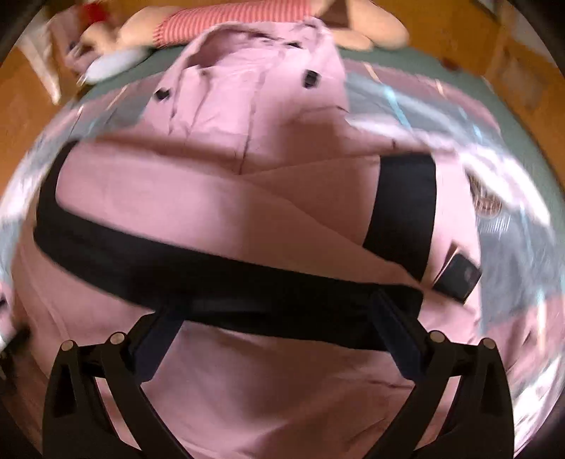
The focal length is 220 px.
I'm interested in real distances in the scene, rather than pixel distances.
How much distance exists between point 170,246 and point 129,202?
0.04 meters

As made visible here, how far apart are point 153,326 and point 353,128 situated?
0.763 ft

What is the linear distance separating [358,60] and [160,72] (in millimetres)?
514

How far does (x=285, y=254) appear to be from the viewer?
0.11m

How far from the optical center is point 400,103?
0.28 metres

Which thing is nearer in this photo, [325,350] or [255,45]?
[325,350]

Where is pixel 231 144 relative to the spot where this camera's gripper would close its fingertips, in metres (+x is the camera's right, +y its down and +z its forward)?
(-0.046, -0.117, 0.061)

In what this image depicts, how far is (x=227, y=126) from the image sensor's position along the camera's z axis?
7.56 inches

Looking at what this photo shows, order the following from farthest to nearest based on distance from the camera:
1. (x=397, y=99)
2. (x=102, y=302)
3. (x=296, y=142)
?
(x=397, y=99)
(x=296, y=142)
(x=102, y=302)

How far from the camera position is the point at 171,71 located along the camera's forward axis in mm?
198

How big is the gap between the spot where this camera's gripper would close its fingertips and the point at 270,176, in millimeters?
70

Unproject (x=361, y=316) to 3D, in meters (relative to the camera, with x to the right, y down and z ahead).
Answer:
(0.042, 0.044, 0.101)

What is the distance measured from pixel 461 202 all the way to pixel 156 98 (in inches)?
12.40

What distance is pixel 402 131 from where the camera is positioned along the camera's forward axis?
0.756ft

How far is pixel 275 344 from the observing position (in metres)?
0.10

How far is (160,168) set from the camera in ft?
0.36

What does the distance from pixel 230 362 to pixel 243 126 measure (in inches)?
7.61

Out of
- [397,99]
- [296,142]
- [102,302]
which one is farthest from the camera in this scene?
[397,99]

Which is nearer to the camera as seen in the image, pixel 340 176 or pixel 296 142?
pixel 340 176

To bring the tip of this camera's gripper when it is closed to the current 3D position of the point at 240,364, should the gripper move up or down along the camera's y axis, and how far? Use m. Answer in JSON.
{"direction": "down", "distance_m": 0.030}

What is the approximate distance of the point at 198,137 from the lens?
0.19 meters

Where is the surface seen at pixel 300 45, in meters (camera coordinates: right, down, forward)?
(0.037, -0.325, 0.278)

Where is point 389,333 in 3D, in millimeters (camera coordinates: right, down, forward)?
(49, 46, 80)

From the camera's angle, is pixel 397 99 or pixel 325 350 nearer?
pixel 325 350

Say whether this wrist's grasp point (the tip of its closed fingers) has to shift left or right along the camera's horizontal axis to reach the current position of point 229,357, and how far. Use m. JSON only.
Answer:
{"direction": "left", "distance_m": 0.026}

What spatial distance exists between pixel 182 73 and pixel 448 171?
0.951ft

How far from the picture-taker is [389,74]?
0.35 metres
